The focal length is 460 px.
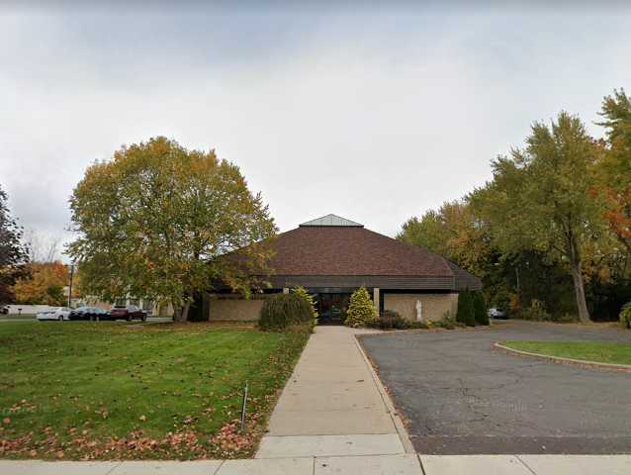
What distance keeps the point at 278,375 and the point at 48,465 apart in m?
6.07

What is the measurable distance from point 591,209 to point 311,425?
117 feet

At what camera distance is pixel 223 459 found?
18.8ft

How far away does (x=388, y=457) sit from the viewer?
5.68 meters

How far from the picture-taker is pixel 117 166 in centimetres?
2920

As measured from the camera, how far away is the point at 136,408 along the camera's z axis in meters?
7.80

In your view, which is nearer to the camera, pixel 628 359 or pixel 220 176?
pixel 628 359

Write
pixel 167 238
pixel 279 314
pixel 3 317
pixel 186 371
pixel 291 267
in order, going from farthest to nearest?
pixel 3 317 > pixel 291 267 > pixel 167 238 > pixel 279 314 > pixel 186 371

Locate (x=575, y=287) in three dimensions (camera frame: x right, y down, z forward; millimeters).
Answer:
(23961, 4610, 42500)

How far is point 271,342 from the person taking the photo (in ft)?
58.5

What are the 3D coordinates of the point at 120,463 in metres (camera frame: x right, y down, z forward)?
(-2.40, 2.78, 5.66)

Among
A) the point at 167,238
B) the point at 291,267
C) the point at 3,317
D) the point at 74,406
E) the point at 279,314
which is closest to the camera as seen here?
the point at 74,406

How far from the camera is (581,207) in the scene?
3581 cm

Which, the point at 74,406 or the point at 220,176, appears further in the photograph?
the point at 220,176

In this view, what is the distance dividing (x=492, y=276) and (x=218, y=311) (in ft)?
113

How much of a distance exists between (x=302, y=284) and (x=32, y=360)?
21.2 metres

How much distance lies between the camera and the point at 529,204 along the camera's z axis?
37.8 m

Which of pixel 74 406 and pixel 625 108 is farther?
pixel 625 108

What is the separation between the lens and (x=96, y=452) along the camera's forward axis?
237 inches

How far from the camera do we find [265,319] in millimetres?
23453

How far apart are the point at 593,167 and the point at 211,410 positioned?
33352 millimetres

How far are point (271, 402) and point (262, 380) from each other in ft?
6.04

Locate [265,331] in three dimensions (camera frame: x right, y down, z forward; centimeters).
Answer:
(-252, 472, 2323)
